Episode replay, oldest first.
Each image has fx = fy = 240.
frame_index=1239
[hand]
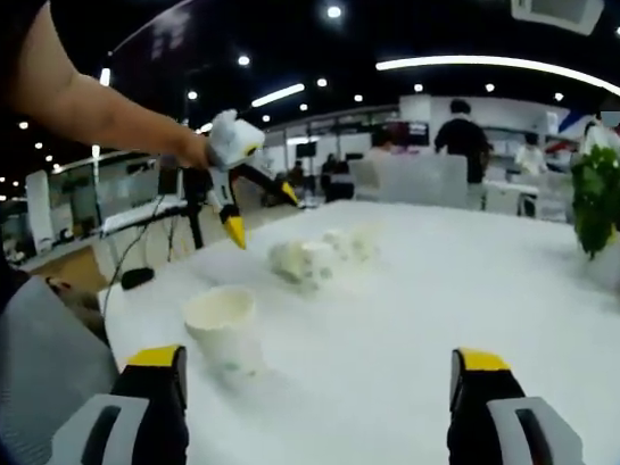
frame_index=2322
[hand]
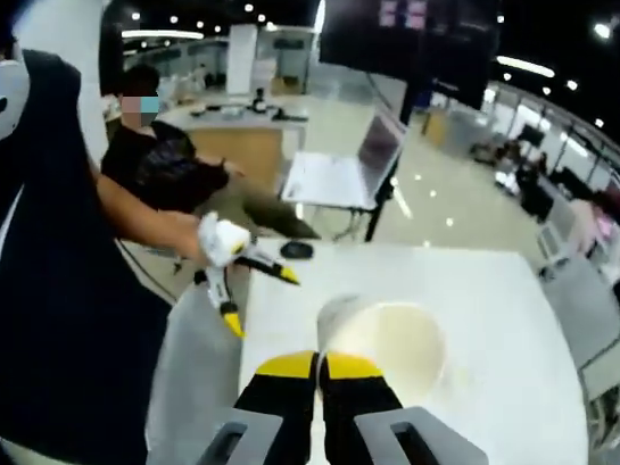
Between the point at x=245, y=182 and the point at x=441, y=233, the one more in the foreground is the point at x=245, y=182.
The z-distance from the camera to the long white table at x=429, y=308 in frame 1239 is 0.31 m.
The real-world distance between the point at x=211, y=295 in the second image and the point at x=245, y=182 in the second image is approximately 0.95 m.
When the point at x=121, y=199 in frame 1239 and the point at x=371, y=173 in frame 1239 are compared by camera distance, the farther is the point at x=121, y=199 in frame 1239.
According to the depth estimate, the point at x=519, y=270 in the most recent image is 0.77 m from the camera.
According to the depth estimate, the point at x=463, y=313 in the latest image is 0.59 m from the camera.
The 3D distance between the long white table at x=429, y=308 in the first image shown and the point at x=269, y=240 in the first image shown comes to 0.50 m.
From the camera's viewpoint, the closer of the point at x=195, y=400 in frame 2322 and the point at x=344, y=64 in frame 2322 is the point at x=195, y=400 in frame 2322.
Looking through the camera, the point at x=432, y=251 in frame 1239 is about 0.51 m away.
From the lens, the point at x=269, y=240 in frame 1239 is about 0.71 m away.
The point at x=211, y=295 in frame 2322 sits 0.36 m from the camera.
